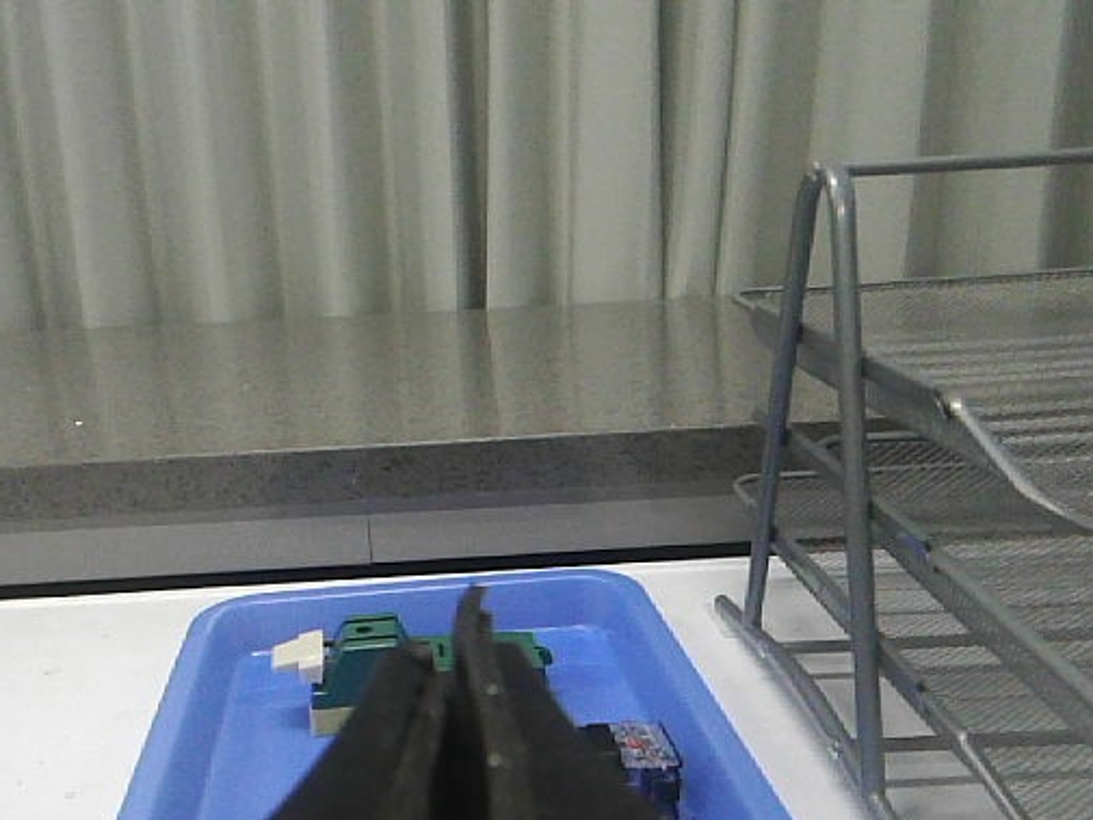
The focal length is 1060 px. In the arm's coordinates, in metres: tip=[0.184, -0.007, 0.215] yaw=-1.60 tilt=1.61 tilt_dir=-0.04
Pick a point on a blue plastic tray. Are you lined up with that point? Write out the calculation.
Blue plastic tray: pixel (219, 736)
Where the gripper would land, going straight down: below the picture
Offset right in the picture ≈ -0.113 m
Offset up in the picture ≈ 0.370 m
Picture right, in the arm's axes = (cos(yaw), sin(yaw)) = (cos(-1.60), sin(-1.60)) = (-0.029, -1.000)
Picture up, in the arm's axes = (-sin(yaw), cos(yaw)) = (1.000, -0.029)
Move = offset right × picture right + offset up × picture up = -0.113 × (-0.029, -1.000) + 0.370 × (1.000, -0.029) = (0.373, 0.102) m
Goal = tip + move = (0.184, -0.007) + (0.373, 0.102) = (0.557, 0.095) m
Distance to move = √(0.373² + 0.102²) = 0.387 m
Lined up (within 0.02 m)? 0.387 ≥ 0.02, so no
